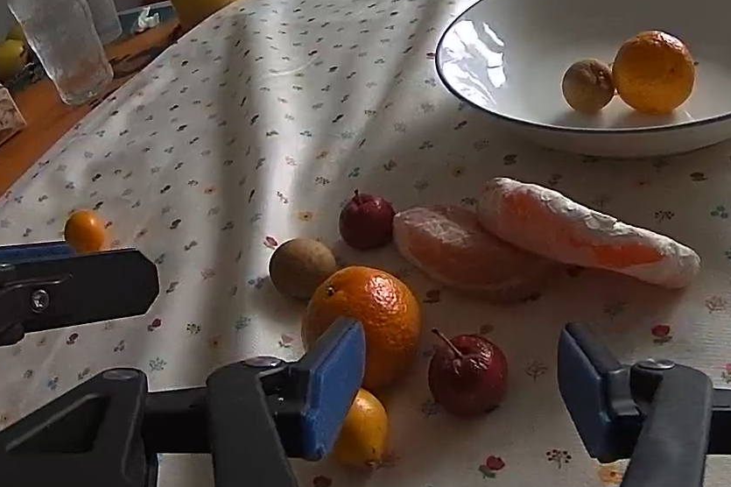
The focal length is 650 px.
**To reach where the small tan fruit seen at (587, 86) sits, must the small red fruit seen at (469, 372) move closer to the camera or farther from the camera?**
Farther.

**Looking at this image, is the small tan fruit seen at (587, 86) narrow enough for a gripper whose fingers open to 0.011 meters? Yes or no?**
No.

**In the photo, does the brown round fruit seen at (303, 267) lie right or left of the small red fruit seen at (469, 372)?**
Left.

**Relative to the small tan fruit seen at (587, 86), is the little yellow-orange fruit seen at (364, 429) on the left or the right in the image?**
Left.

